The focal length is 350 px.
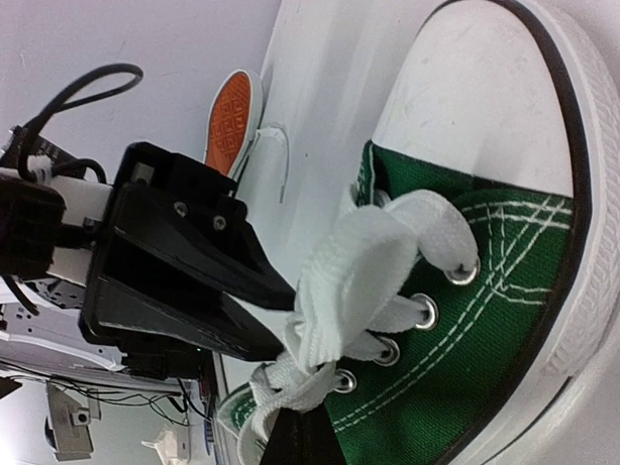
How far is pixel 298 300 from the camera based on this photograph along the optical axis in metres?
0.084

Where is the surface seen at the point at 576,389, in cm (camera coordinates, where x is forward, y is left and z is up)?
(6.8, -7.1, -4.2)

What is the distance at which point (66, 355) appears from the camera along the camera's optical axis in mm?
605

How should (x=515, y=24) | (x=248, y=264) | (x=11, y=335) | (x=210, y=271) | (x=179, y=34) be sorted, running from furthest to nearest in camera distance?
(x=179, y=34)
(x=11, y=335)
(x=248, y=264)
(x=210, y=271)
(x=515, y=24)

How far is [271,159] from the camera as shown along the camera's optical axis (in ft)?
1.286

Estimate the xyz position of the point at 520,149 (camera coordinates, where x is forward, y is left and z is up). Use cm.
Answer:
(6.2, -4.4, 1.7)

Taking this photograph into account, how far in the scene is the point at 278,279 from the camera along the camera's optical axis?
0.119 m

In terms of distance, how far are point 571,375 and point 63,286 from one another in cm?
30.1

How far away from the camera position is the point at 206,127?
58.1 cm

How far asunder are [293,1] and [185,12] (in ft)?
0.664

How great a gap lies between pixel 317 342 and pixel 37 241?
109 millimetres

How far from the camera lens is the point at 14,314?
0.336m

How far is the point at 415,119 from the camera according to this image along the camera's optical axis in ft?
0.287

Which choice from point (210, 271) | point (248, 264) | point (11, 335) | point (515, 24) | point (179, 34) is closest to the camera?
point (515, 24)

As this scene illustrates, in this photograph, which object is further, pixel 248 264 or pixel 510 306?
pixel 248 264

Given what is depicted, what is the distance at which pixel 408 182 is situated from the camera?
8.9 cm

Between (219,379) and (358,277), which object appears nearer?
(358,277)

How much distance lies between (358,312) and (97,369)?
2.638 ft

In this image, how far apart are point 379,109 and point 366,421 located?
0.158m

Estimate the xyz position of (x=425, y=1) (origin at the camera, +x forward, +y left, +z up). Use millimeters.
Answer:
(151, -62, 123)

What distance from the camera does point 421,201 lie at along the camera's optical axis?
0.075 metres

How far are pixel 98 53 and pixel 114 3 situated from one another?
96 millimetres

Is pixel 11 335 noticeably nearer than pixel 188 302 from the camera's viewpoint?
No
